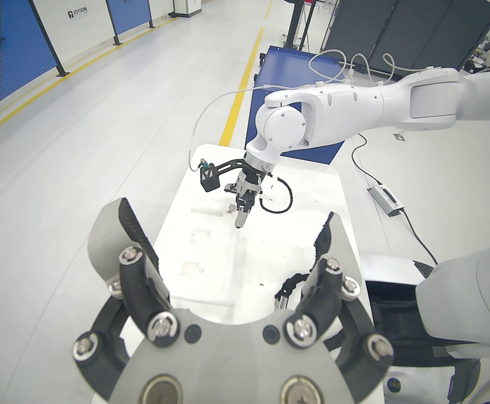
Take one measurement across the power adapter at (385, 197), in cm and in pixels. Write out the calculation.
Actual size ≈ 29.0 cm
Opposite edges: (375, 185), (399, 214)
Size in pixels = √((399 - 375)² + (214 - 185)²) = 38 px
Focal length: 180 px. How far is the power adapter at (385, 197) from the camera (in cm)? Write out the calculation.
Depth = focal length · actual size / size in pixels = 180 · 29.0 / 38 = 137.4 cm
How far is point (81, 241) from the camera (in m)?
1.098
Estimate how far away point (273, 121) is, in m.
0.318
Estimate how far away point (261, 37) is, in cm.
388.2
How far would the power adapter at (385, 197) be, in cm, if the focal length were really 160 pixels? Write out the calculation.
Depth = focal length · actual size / size in pixels = 160 · 29.0 / 38 = 122.1 cm
